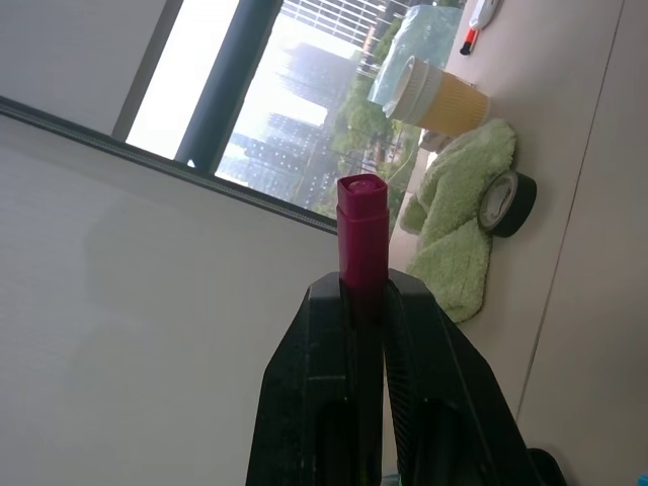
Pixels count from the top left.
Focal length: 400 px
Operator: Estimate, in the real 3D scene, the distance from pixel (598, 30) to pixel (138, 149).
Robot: about 63.0 cm
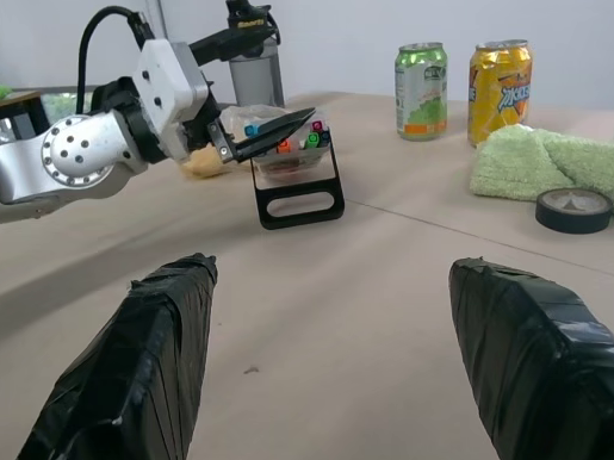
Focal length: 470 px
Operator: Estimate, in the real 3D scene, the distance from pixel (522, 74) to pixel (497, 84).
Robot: about 2.6 cm
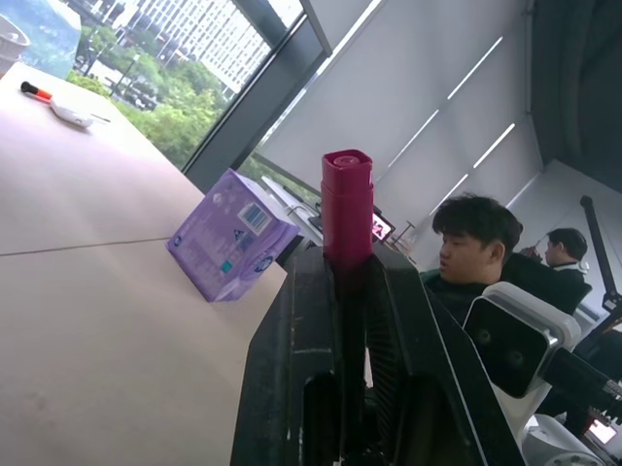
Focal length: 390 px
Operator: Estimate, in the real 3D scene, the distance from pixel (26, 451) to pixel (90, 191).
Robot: about 29.9 cm
